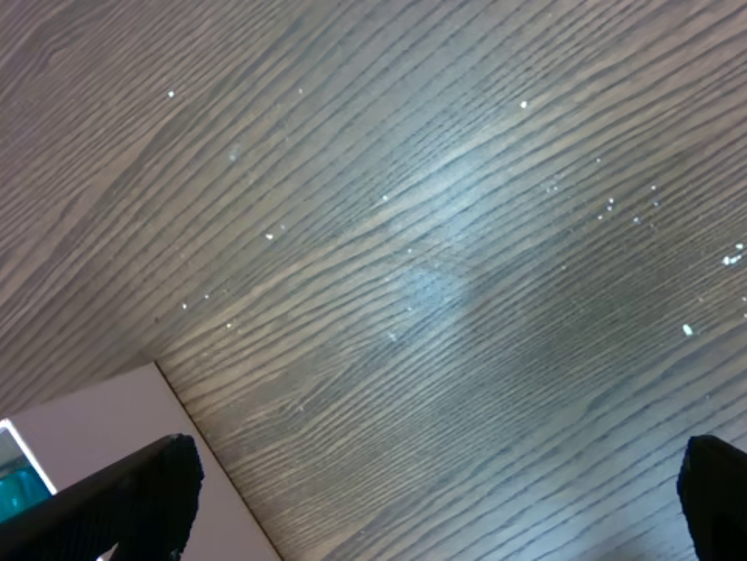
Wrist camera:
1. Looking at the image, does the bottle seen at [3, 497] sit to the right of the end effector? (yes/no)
No
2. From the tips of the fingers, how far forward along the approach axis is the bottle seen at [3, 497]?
16.6cm
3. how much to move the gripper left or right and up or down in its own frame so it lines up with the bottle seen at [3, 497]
Left 28.4cm / down 19.7cm
